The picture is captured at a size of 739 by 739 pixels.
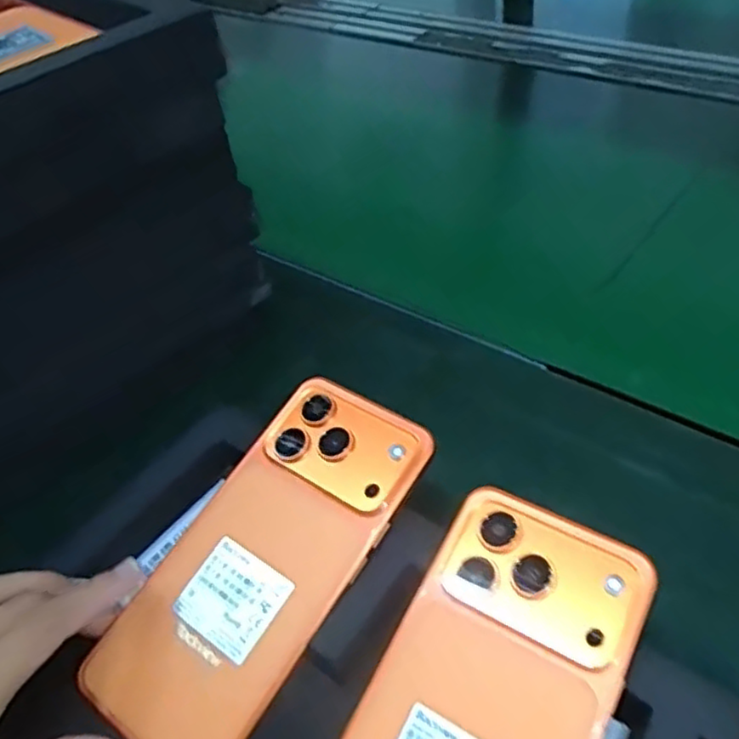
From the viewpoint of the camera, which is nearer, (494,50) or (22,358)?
(22,358)

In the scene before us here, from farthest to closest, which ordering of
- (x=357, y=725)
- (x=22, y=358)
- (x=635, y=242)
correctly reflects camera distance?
(x=635, y=242) → (x=22, y=358) → (x=357, y=725)

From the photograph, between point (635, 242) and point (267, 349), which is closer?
point (267, 349)

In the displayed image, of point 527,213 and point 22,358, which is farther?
point 527,213

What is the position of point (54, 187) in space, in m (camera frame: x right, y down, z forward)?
(-0.132, -0.077, 0.283)

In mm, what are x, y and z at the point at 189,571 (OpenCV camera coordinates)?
(-77, 86, 293)

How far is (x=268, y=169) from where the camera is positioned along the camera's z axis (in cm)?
98.5

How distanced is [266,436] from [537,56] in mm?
606

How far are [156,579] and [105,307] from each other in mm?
131

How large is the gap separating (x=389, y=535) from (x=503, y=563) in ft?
0.158

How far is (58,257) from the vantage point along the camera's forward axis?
0.990 ft

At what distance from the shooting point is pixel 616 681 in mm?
232

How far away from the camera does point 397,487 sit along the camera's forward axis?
28.7 centimetres

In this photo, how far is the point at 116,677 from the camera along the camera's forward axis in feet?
0.887

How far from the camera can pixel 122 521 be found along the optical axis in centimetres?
30.8

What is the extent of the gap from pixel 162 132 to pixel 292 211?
0.708m

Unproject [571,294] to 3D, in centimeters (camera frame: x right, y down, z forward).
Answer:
(24.3, -9.0, 80.0)

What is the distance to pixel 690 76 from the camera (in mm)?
659

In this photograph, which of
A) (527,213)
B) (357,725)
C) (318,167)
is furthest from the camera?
(318,167)

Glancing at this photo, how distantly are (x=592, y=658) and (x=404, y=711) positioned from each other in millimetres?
68

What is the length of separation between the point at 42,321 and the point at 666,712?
11.69 inches

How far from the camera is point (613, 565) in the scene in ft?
0.823

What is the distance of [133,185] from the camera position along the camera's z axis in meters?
0.313
